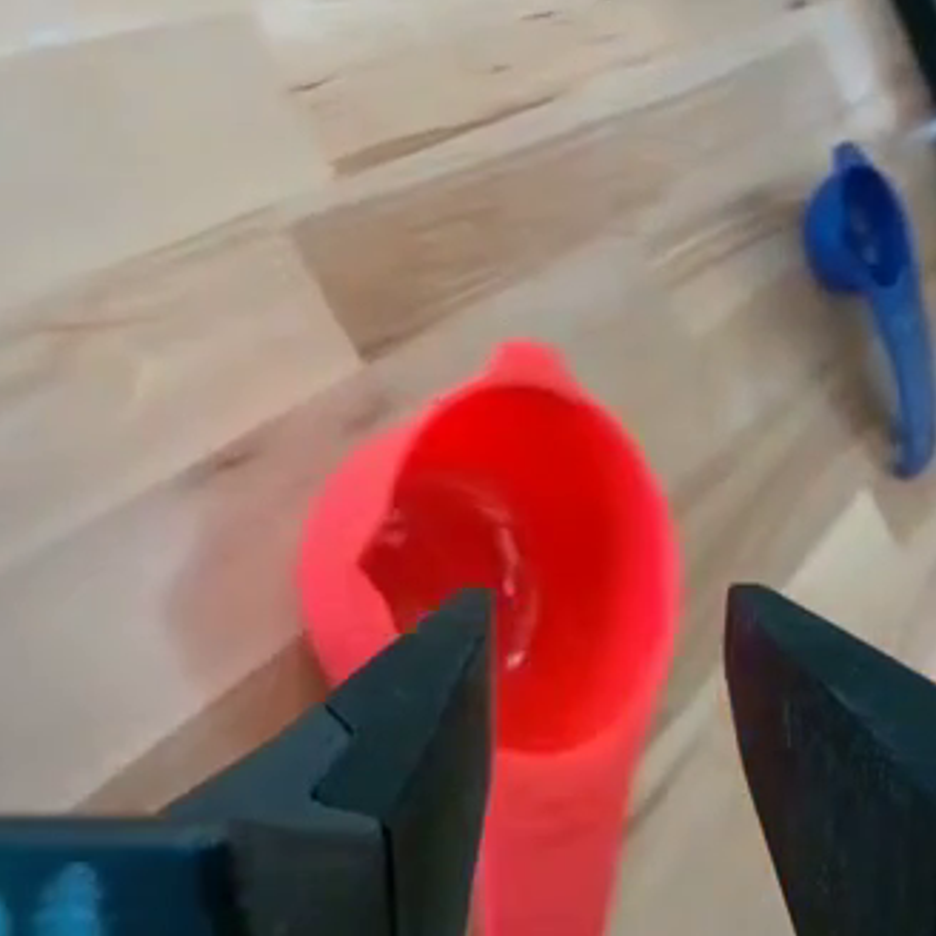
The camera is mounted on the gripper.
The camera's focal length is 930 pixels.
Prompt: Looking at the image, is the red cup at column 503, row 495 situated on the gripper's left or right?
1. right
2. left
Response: 2. left

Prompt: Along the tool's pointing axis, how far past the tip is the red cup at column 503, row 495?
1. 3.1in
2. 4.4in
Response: 2. 4.4in

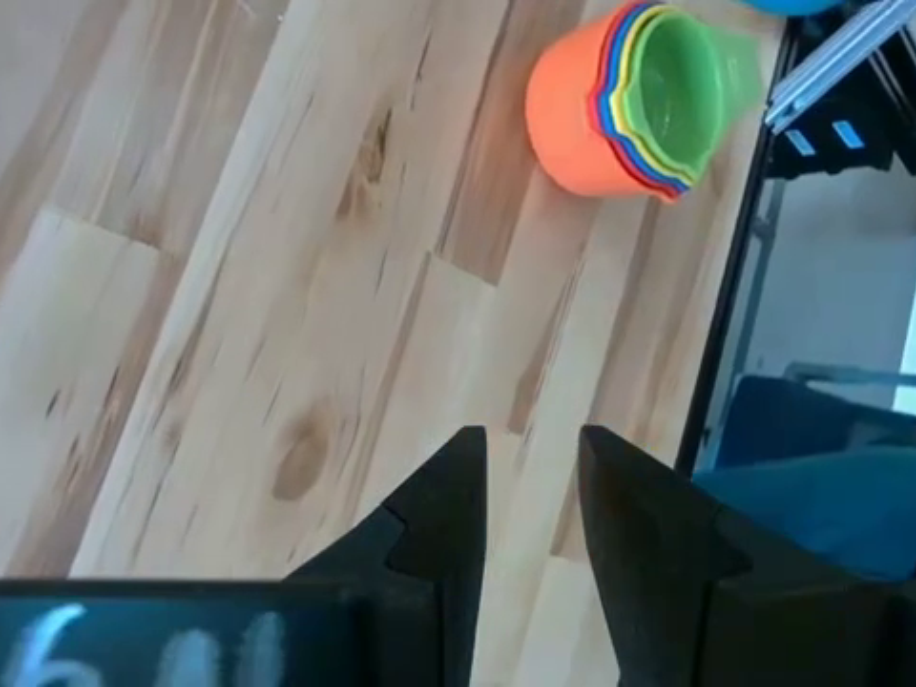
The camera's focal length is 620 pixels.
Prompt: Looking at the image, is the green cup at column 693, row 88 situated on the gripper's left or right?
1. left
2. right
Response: 2. right

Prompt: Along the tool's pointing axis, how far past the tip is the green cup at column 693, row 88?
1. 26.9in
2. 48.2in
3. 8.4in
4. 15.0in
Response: 3. 8.4in

